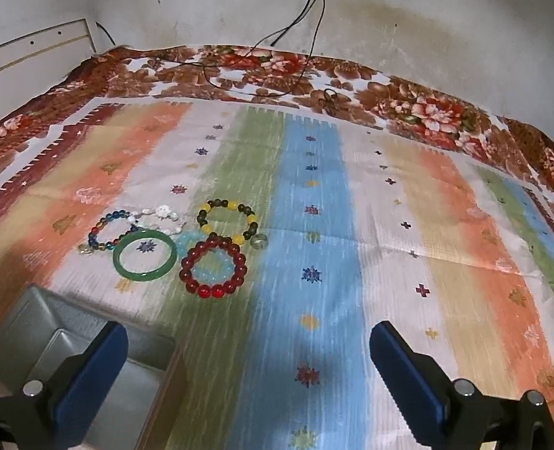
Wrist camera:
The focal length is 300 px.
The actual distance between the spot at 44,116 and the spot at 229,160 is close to 0.57 metres.
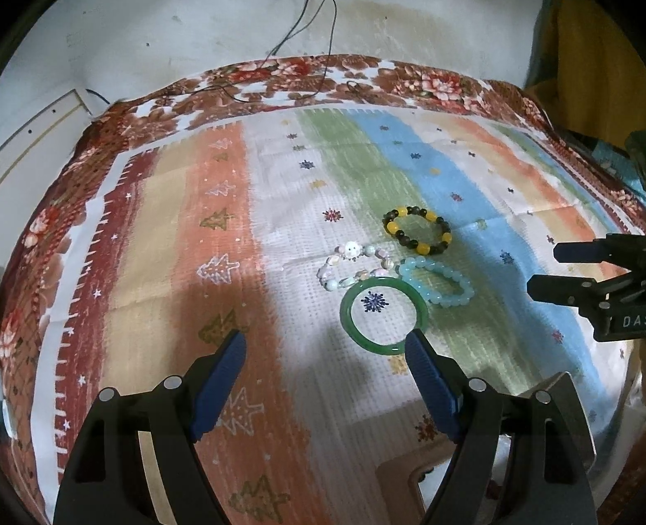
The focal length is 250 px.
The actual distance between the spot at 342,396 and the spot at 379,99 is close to 0.73 metres.
